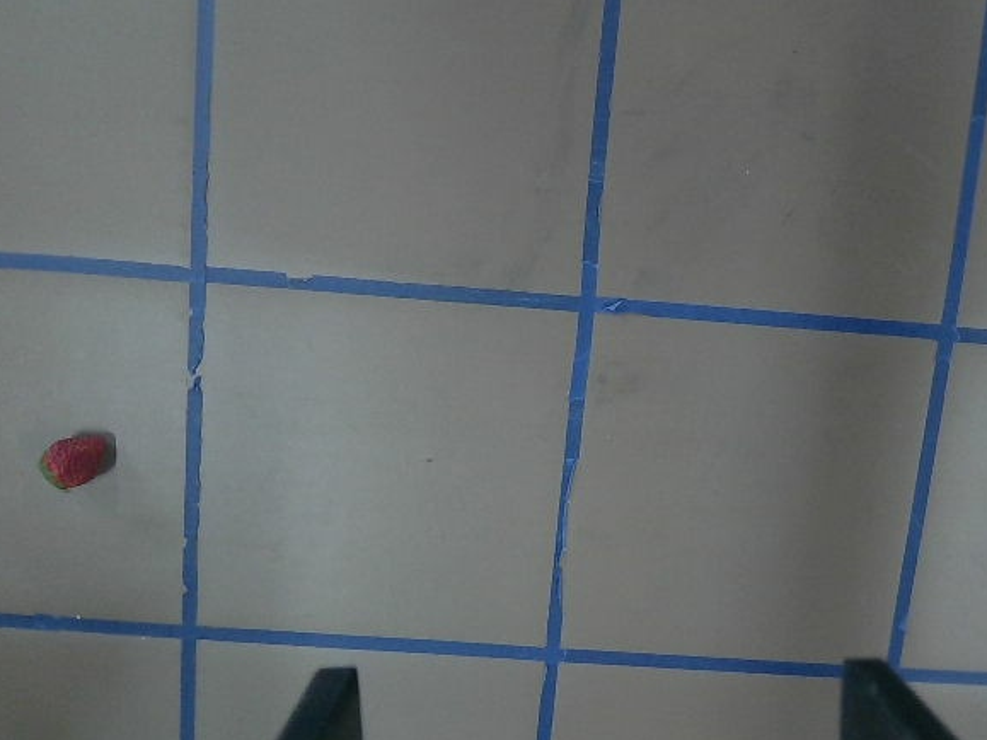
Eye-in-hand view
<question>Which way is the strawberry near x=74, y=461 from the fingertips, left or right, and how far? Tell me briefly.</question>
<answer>29.7 centimeters left, approximately.</answer>
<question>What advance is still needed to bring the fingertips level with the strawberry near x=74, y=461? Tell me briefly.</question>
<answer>The strawberry near x=74, y=461 is 31.7 centimeters ahead.</answer>
